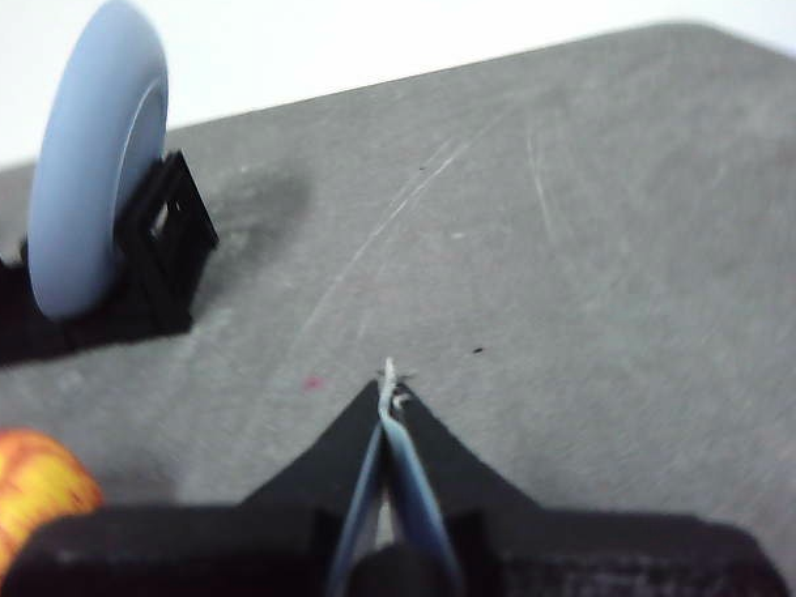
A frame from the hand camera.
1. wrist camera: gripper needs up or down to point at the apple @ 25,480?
down
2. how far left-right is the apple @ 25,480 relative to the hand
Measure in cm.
left 13.0 cm
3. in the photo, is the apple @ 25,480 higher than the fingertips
no
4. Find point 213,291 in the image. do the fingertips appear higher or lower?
lower
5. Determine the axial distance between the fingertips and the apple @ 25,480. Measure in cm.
5.8 cm
